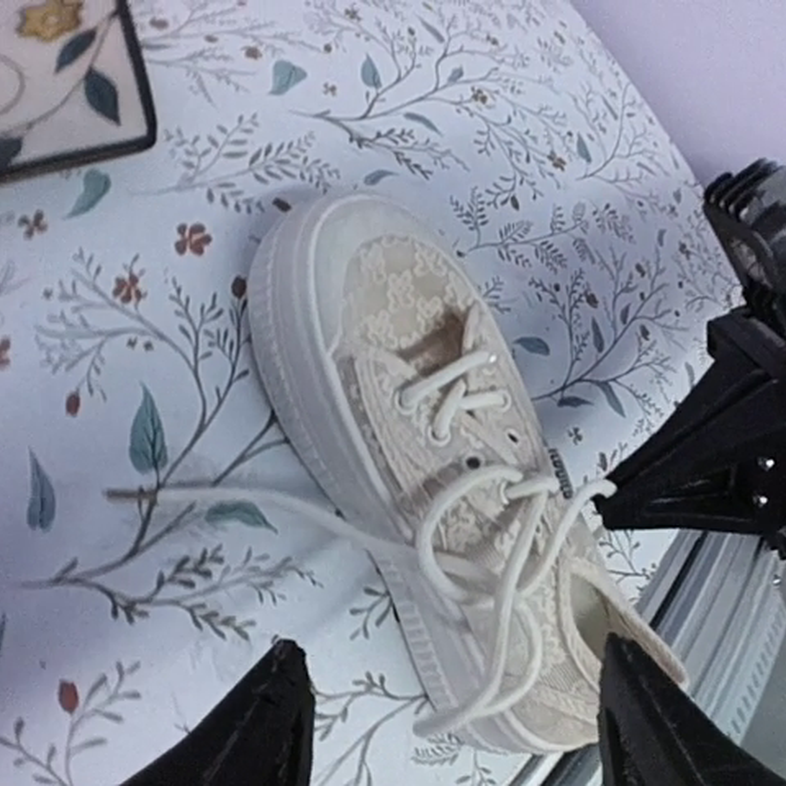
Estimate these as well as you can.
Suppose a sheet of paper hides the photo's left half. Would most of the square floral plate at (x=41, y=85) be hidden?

Yes.

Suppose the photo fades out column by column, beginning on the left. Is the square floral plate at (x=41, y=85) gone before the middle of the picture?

Yes.

